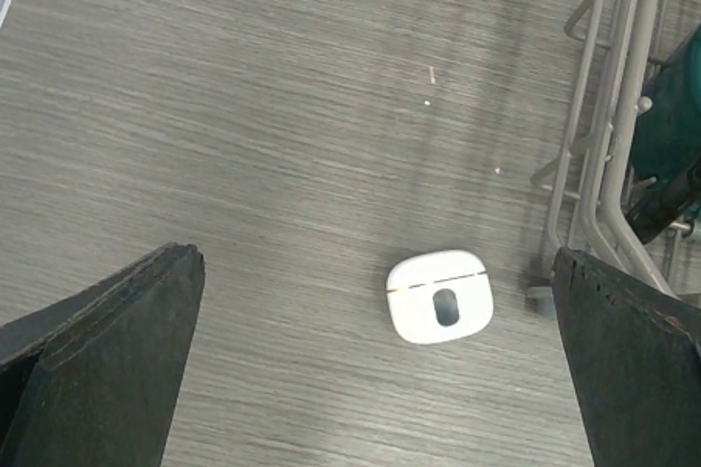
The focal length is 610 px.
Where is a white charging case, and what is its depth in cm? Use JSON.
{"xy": [439, 292], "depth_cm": 30.6}
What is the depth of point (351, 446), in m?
0.309
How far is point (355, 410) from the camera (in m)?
0.313
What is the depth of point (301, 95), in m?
0.344
